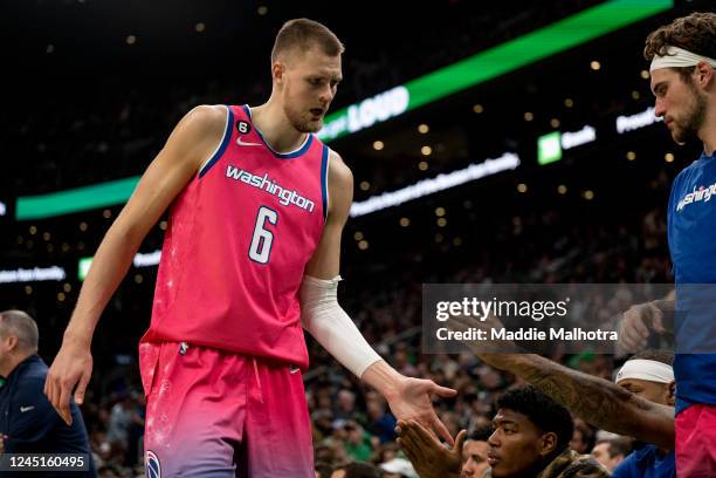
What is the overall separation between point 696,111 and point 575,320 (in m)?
0.81

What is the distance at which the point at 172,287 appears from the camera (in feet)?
9.52

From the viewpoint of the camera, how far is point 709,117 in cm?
304

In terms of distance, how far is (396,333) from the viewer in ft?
63.7

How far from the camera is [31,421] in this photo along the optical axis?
231 inches

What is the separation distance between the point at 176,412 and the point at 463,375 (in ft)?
33.5

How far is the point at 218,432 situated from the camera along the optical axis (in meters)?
2.67

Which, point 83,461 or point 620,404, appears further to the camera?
point 83,461

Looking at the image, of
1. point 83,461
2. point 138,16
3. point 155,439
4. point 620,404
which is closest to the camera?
point 155,439

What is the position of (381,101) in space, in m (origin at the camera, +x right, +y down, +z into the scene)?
(0.50, -2.86, 19.72)

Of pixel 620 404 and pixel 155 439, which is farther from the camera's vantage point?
pixel 620 404

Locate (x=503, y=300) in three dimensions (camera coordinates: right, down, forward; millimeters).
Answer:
(516, 218, 3363)

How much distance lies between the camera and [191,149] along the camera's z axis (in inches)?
115

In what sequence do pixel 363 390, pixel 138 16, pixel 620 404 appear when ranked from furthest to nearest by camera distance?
pixel 138 16, pixel 363 390, pixel 620 404

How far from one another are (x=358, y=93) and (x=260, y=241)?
17.6 meters

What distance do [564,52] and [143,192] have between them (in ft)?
46.0

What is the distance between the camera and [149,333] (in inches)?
114

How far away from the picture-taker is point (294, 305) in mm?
3053

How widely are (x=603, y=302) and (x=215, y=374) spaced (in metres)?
1.43

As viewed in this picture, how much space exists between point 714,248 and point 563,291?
616mm

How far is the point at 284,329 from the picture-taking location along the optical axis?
9.62 ft

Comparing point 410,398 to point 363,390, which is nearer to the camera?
point 410,398

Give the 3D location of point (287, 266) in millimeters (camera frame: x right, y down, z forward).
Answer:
(-222, 86, 2971)
